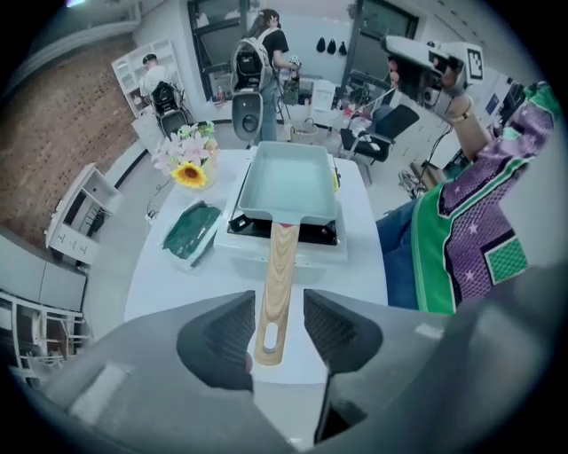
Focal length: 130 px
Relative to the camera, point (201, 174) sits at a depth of 324 millimeters.
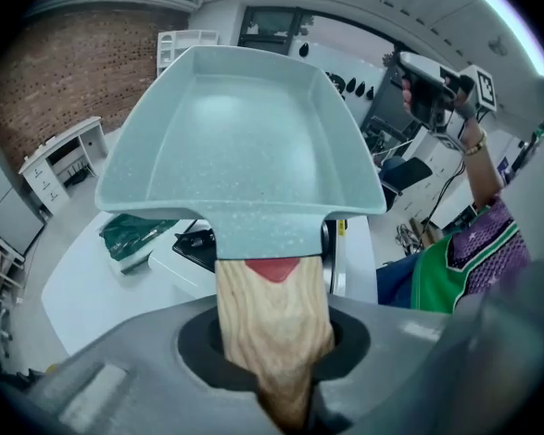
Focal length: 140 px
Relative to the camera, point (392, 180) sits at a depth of 1298 millimeters.
